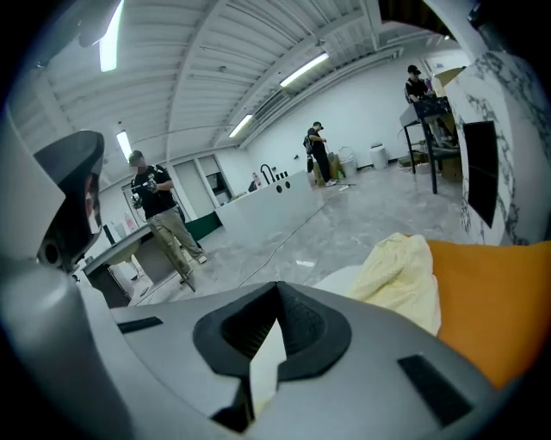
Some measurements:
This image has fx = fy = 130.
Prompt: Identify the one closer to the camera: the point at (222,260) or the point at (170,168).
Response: The point at (222,260) is nearer the lens.

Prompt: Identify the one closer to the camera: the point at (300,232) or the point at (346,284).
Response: The point at (346,284) is nearer the lens.

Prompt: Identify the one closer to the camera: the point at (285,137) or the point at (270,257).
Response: The point at (270,257) is nearer the lens.

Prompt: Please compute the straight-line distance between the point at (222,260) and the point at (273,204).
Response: roughly 0.94 metres

